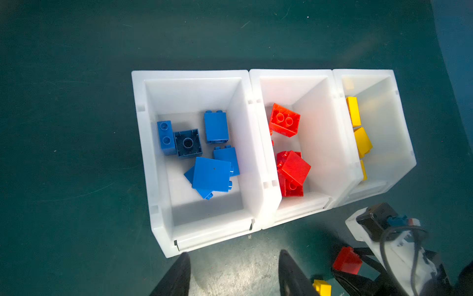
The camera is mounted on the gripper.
Give me the direct distance from the yellow brick @ (352,102) to the blue brick @ (165,127). Report lengths in inches.

approx. 12.0 inches

What's the actual width across the blue lego @ (214,118)? Report lengths in inches.

approx. 1.2 inches

closer to camera: the blue brick @ (165,127) or the blue lego @ (214,118)?

the blue brick

